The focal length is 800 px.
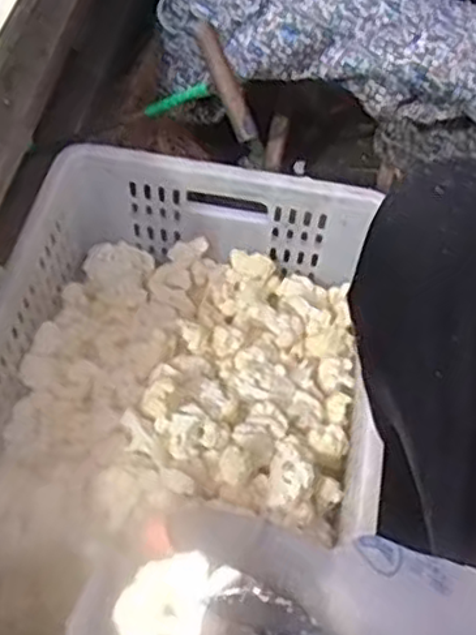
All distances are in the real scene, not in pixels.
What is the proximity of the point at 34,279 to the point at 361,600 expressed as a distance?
565 mm

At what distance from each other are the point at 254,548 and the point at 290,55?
22.85 inches

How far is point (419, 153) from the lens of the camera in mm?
943

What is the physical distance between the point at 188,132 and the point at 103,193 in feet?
0.96

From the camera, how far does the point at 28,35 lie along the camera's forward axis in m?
0.70

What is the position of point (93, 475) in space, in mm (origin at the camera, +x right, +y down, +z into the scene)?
(-126, 137, 703)

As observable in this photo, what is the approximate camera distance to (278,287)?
2.960 feet

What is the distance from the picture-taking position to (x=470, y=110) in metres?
0.73

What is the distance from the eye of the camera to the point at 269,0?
2.562 ft

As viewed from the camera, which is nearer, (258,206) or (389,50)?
(389,50)

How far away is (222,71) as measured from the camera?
70.4 centimetres

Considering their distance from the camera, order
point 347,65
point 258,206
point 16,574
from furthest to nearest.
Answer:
point 258,206 → point 347,65 → point 16,574

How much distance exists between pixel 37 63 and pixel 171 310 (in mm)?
288

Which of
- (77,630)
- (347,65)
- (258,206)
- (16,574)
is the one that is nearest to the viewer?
(77,630)

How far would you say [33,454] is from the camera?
29.42 inches

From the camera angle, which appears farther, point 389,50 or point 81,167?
point 81,167

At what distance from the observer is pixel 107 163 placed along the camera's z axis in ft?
2.67

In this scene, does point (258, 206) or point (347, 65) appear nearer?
point (347, 65)

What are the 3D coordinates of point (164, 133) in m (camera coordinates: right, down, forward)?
(-0.101, -0.257, 1.100)

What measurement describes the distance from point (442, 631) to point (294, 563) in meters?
0.06

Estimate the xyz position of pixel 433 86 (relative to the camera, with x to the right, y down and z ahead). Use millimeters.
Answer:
(180, -213, 724)

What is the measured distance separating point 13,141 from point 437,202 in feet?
1.25

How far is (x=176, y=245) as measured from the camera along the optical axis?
0.90 m
